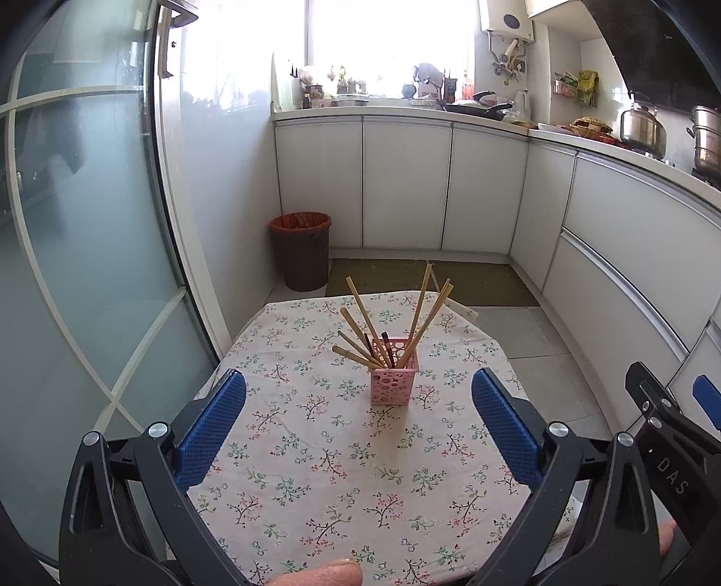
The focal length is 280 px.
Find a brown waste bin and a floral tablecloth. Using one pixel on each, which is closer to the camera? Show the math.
Brown waste bin: at (301, 249), depth ≈ 110.6 cm
Floral tablecloth: at (315, 450), depth ≈ 38.6 cm
Comparison: 38.6 < 110.6
Closer: floral tablecloth
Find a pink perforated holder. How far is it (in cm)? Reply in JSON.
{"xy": [393, 378], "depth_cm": 42.0}
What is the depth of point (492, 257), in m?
1.407
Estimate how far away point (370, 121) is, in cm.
104.3
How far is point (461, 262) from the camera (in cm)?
144.3
